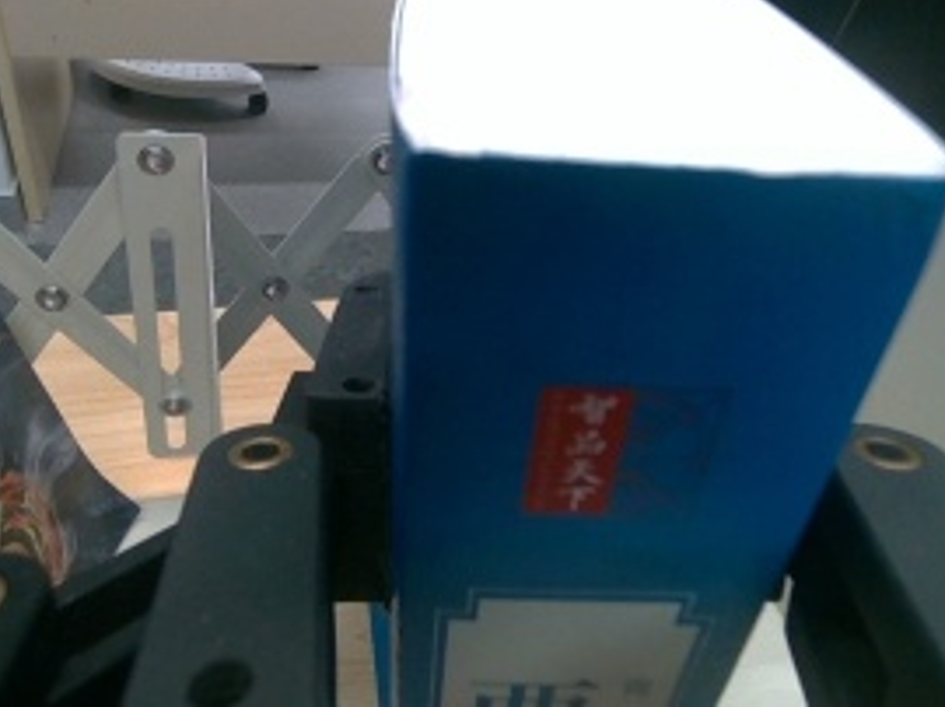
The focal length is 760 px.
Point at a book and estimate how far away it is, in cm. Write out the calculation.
Location: (673, 190)
Edges: (400, 287), (911, 287)
Size in pixels = 911 - 400 = 511 px
Real size ≈ 3.5 cm
Depth = focal length × real size / size in pixels = 760 × 3.5 / 511 = 5.2 cm
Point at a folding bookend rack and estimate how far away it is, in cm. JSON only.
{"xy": [159, 208], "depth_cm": 22.7}
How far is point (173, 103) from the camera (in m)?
1.931
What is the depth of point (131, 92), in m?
1.942
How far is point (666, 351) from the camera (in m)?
0.055
